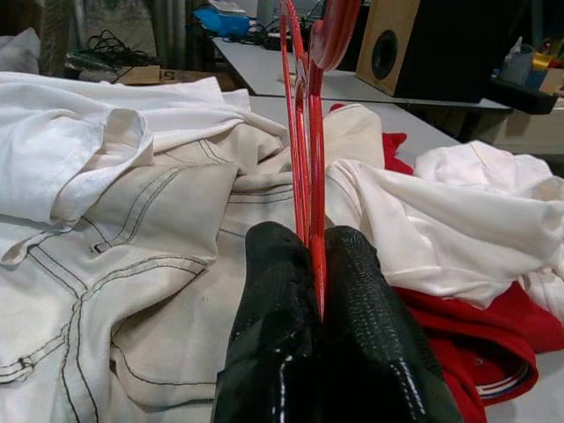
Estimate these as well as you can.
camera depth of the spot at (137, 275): 0.183 m
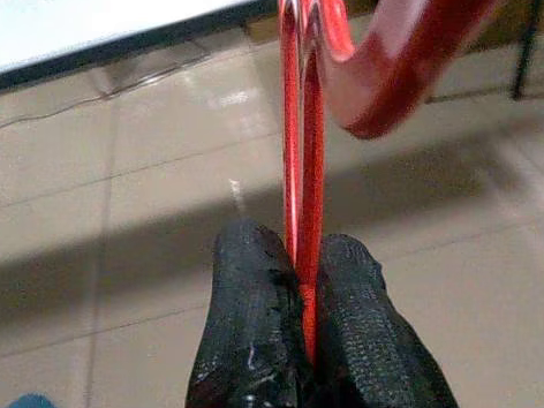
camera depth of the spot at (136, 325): 0.979 m
